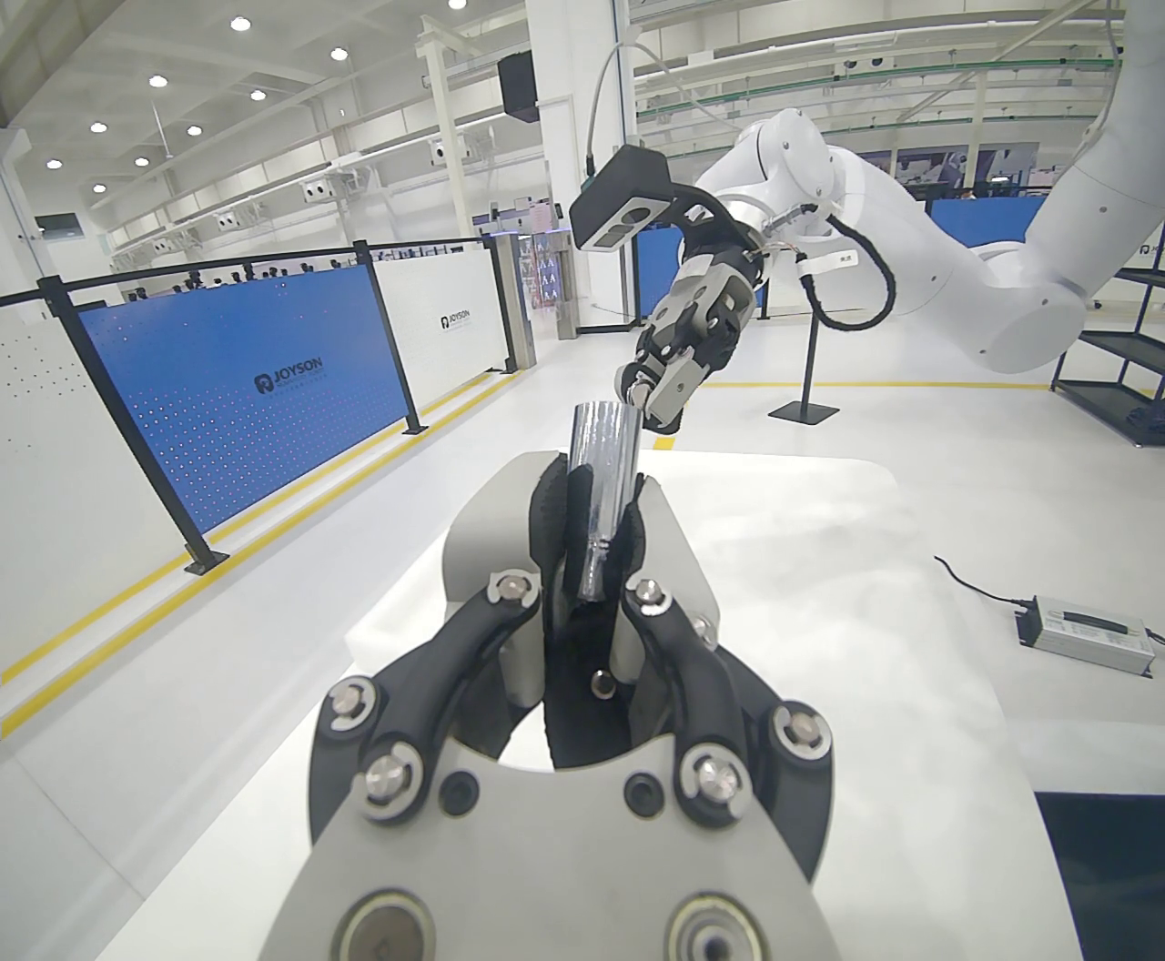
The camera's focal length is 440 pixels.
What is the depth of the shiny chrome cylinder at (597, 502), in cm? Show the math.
Physical size ≈ 5.2 cm
Edges: (587, 600), (609, 401)
Size in the image = √((609 - 587)² + (600 - 401)²) = 200 px
Depth = focal length · physical size / size in the image = 440 · 5.2 / 200 = 11.4 cm
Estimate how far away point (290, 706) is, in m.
1.157
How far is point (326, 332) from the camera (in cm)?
232.8
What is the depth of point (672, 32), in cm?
478.7
